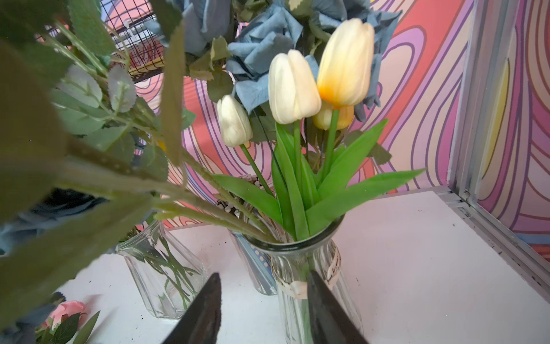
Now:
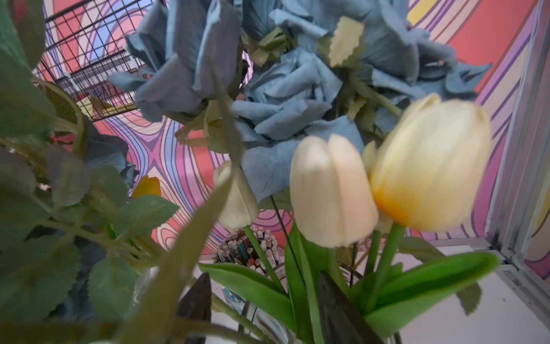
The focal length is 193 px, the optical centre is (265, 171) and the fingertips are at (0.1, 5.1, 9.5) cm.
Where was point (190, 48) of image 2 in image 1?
[199, 3]
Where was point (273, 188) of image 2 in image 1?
[258, 102]
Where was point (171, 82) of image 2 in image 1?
[188, 24]
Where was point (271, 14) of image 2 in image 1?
out of view
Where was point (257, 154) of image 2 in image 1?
[247, 84]
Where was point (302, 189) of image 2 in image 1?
[274, 85]
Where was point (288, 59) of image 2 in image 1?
[265, 13]
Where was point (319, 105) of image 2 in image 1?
[285, 39]
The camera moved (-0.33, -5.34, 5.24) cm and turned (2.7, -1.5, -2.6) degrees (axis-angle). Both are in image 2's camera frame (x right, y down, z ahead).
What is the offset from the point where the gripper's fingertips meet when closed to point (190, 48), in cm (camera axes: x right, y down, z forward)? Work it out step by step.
In image 1: (199, 3)
Lens distortion: small, but non-square pixels can throw off triangulation
Estimated depth ≈ 8.5 cm
Right of the camera ≈ -3.3 cm
Down from the camera ≈ -5.1 cm
Offset = (right, down, depth) − fingertips = (-3.3, -5.1, 8.5) − (0.1, 5.1, 9.5) = (-3.4, -10.2, -1.0) cm
Between the fingers? no
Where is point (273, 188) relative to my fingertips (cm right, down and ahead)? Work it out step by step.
In image 1: (258, 102)
Lens distortion: small, but non-square pixels can throw off triangulation
Estimated depth ≈ 10.1 cm
Right of the camera = (x − centre x) × depth / focal length = (273 − 265) × 10.1 / 193 = 0.4 cm
Down from the camera = (y − centre y) × depth / focal length = (188 − 171) × 10.1 / 193 = 0.9 cm
Offset = (right, down, depth) − fingertips = (0.4, 0.9, 10.1) − (0.1, 5.1, 9.5) = (0.3, -4.2, 0.6) cm
Between the fingers? no
